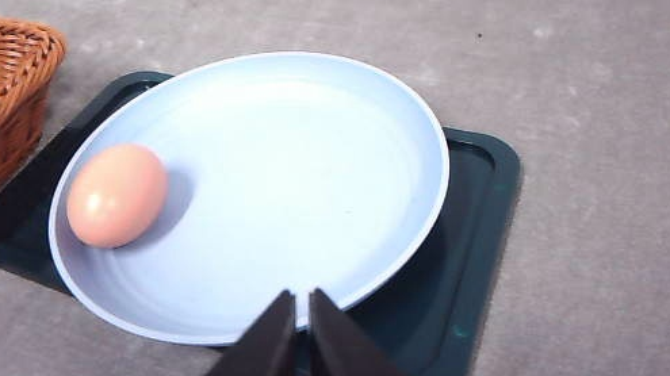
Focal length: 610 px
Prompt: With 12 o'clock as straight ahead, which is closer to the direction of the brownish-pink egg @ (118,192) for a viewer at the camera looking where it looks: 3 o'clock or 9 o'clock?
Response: 9 o'clock

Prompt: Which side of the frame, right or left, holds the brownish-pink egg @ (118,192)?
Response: left

